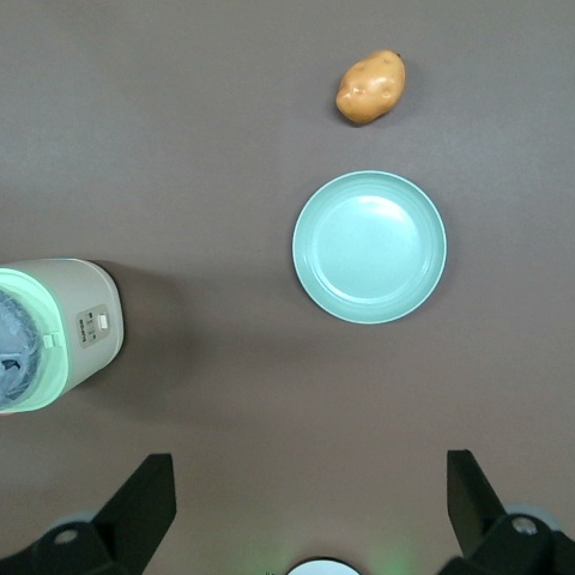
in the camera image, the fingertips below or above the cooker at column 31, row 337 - Below.
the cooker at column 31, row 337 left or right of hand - Left.
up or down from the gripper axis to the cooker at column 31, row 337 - Down.
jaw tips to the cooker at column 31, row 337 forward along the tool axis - 12.4 inches.
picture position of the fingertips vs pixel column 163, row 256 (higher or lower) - Lower.
